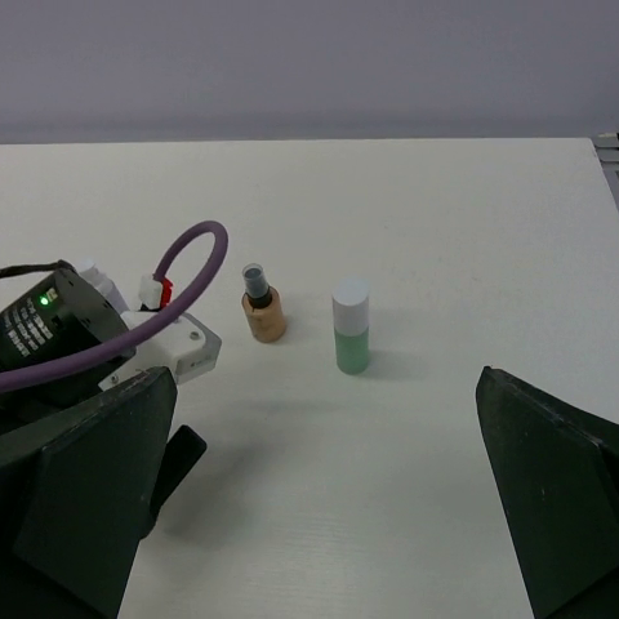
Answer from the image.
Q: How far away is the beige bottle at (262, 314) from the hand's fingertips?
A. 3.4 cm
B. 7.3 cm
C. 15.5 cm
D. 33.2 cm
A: D.
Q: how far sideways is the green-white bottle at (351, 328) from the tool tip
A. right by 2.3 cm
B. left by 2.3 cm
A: A.
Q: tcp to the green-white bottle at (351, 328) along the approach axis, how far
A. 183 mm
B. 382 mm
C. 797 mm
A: A.
